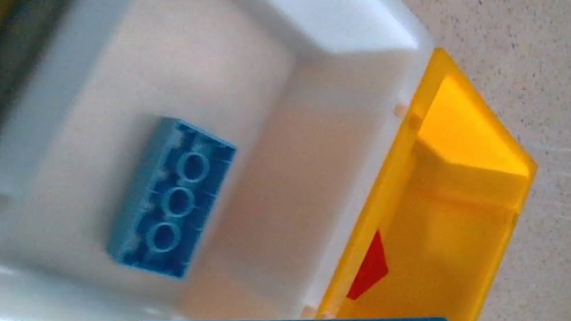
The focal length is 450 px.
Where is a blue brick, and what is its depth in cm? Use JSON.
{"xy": [171, 196], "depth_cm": 19.2}
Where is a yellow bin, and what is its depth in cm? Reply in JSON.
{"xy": [449, 193], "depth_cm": 28.5}
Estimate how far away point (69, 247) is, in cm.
19.1
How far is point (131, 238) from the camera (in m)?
0.186
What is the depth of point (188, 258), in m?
0.198
